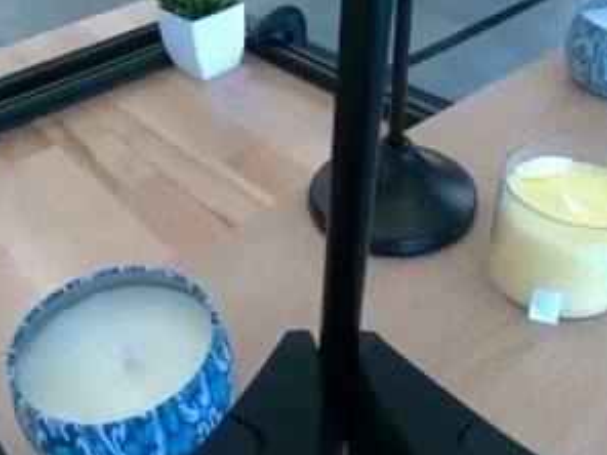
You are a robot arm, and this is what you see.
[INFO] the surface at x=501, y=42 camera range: 104.6 in.
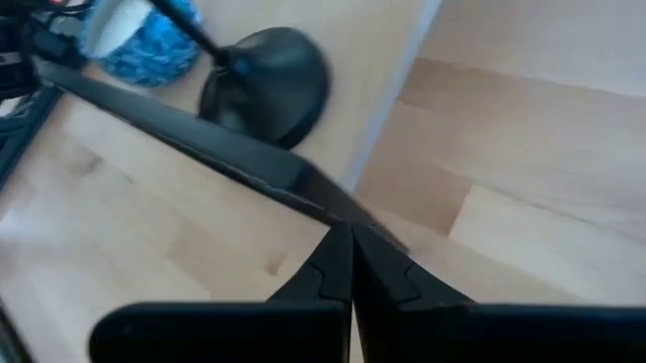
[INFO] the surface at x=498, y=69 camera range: 10.5 in.
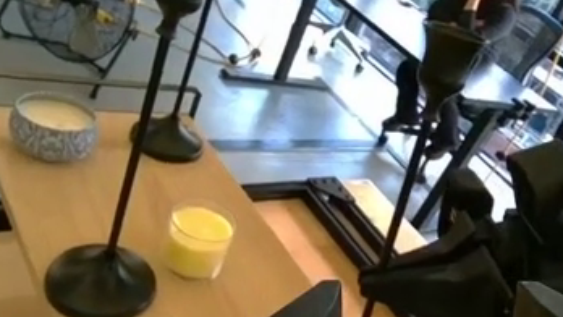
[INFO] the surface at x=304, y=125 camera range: 119.3 in.
